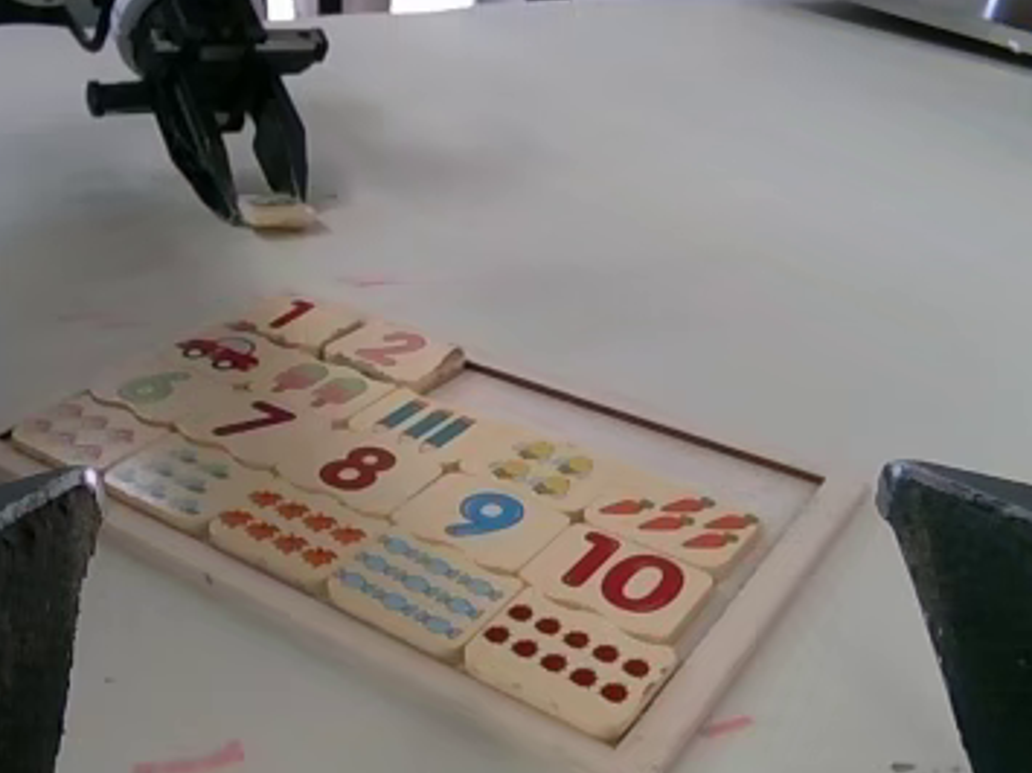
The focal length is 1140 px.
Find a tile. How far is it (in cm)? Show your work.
Pixel: (547, 655)
Edge pixels: (493, 625), (649, 703)
Size in the image = sqrt((649 - 493)^2 + (703 - 625)^2) = 174 px
Actual size ≈ 3.5 cm
Depth = focal length * actual size / size in the image = 1140 * 3.5 / 174 = 22.9 cm
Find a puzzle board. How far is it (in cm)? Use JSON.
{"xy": [536, 553], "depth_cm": 25.2}
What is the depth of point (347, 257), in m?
0.422
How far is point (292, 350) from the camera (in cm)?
34.3
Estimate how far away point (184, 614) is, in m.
0.243
